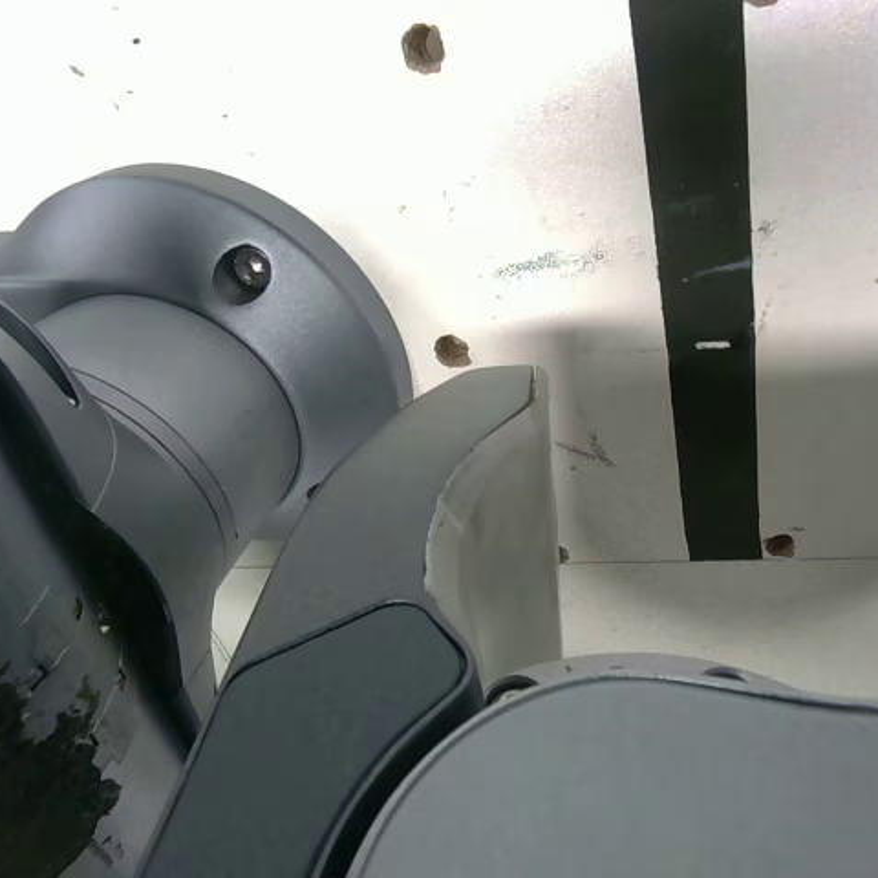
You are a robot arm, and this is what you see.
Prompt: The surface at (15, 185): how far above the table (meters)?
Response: Approximately 0.000m

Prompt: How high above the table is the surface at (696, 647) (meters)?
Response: Approximately 0.000m

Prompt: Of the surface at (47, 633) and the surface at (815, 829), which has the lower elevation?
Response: The surface at (47, 633)

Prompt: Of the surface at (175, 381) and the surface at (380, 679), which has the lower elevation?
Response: The surface at (175, 381)

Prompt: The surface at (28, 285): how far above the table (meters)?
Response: Approximately 0.027m

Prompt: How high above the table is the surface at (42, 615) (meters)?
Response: Approximately 0.097m

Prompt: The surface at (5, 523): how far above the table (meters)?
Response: Approximately 0.093m

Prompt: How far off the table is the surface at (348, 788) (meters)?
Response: Approximately 0.124m

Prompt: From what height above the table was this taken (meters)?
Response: Approximately 0.152m

